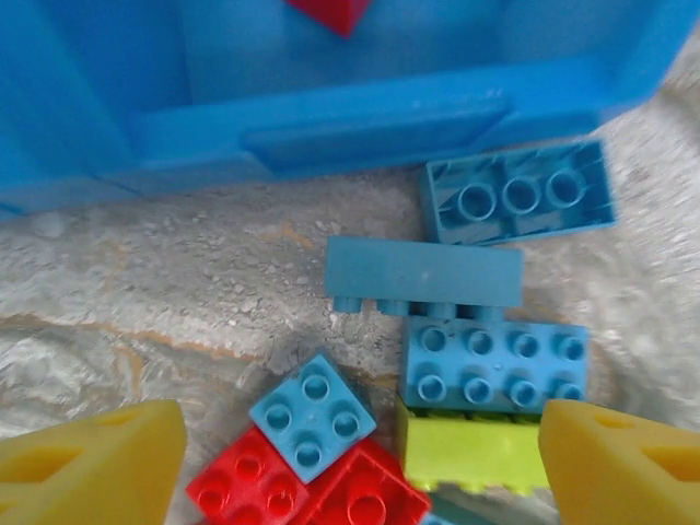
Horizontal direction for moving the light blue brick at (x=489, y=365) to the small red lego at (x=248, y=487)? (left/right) left
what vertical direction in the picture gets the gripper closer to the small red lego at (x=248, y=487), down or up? down
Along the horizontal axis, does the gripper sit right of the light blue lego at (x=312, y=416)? Yep.
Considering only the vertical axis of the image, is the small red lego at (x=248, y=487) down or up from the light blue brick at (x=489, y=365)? down
